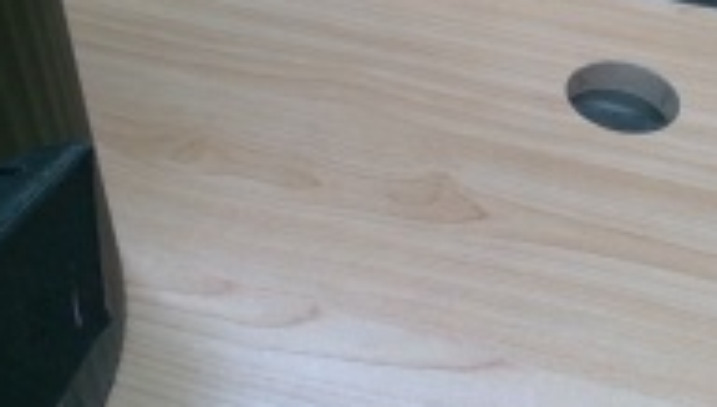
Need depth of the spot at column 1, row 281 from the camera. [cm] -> ~7.3 centimetres
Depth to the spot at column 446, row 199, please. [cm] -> ~32.4 centimetres
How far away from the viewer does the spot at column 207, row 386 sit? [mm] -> ~270 millimetres
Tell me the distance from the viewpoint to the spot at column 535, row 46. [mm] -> ~390 millimetres
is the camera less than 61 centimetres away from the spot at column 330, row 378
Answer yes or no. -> Yes
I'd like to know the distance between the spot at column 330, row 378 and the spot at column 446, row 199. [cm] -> ~9.0 centimetres
